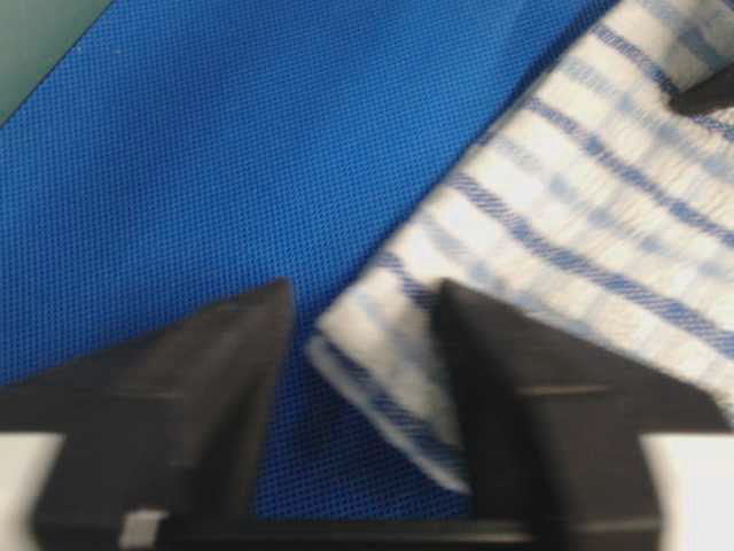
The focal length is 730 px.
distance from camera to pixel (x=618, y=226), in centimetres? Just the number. 16.8
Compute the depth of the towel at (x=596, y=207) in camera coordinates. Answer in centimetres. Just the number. 17.0
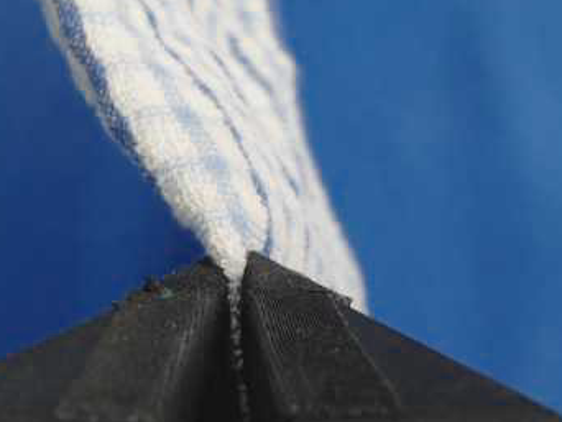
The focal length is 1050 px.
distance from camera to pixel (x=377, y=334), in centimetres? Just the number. 11.9
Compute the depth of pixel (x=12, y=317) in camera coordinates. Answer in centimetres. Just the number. 31.9
